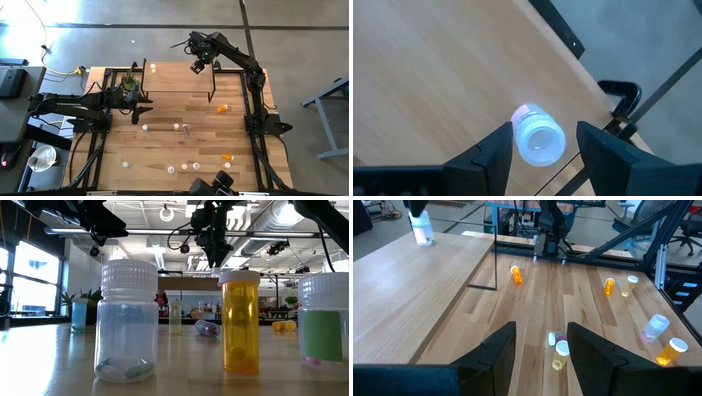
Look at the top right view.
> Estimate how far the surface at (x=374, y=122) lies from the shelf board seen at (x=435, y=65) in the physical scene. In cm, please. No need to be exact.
About 7 cm.
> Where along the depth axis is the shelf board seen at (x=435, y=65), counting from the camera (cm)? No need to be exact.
About 15 cm.
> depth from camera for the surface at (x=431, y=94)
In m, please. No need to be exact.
About 0.15 m.
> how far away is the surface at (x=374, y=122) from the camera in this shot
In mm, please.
About 151 mm.
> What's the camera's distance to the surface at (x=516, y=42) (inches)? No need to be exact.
About 6 in.
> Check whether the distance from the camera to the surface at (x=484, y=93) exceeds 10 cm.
Yes.
